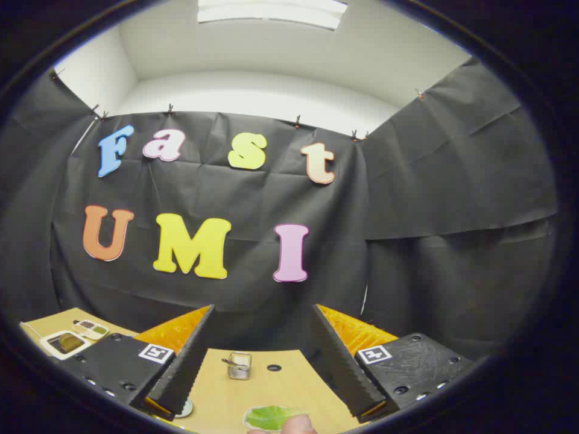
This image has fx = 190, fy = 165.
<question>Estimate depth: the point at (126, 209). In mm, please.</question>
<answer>700 millimeters</answer>
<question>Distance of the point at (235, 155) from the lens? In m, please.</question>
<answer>0.908 meters</answer>
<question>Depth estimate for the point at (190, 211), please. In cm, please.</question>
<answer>79.8 centimeters</answer>
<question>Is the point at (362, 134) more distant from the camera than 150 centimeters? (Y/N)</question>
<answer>N</answer>
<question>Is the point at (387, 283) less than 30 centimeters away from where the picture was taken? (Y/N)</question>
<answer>N</answer>
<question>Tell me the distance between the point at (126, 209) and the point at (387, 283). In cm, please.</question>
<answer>131.6 centimeters</answer>
